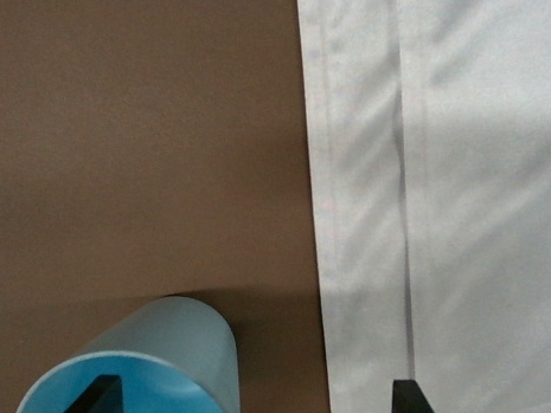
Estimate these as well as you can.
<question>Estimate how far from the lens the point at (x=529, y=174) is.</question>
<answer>21.3 centimetres, roughly.</answer>
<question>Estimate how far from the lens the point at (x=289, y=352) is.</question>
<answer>23.0 centimetres, roughly.</answer>
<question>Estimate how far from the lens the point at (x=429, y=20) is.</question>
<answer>20.4 centimetres, roughly.</answer>
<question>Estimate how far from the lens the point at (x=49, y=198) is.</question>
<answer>22.1 centimetres, roughly.</answer>
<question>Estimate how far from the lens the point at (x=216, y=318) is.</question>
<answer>21.7 centimetres, roughly.</answer>
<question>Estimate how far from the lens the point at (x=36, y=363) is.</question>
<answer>23.3 centimetres, roughly.</answer>
